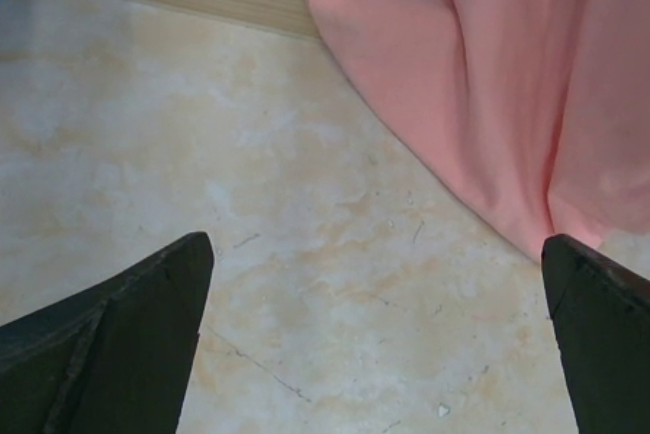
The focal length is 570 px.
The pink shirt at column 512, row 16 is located 12.3 in from the end effector's fingertips.
